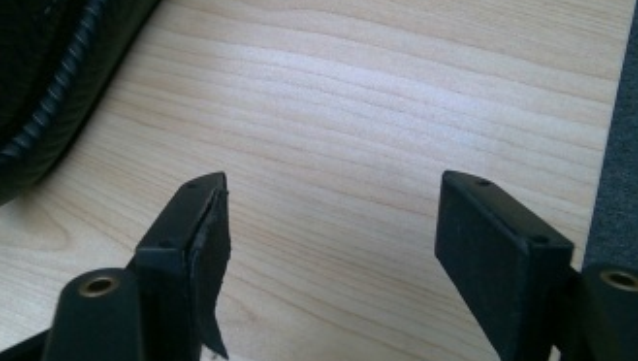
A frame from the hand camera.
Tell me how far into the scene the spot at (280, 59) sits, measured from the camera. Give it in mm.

178 millimetres

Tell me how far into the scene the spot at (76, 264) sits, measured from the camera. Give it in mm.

159 millimetres

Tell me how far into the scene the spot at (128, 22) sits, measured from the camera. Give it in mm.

168 millimetres

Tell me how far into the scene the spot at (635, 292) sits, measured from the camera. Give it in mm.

66 millimetres

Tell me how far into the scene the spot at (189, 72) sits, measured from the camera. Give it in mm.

178 millimetres

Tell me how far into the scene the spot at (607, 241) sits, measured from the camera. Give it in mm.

829 millimetres

